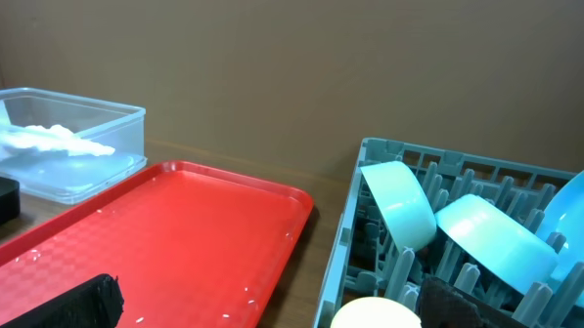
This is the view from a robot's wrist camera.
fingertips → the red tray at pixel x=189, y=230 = 35.7cm
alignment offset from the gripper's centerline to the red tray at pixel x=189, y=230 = 10.9cm to the left / 17.8cm down
